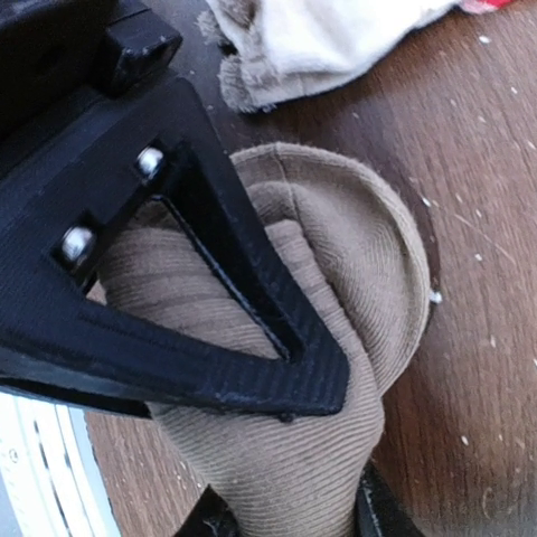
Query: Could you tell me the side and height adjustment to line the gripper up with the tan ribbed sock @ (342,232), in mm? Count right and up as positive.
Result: +10, +60
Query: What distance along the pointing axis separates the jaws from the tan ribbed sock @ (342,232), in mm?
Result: 17
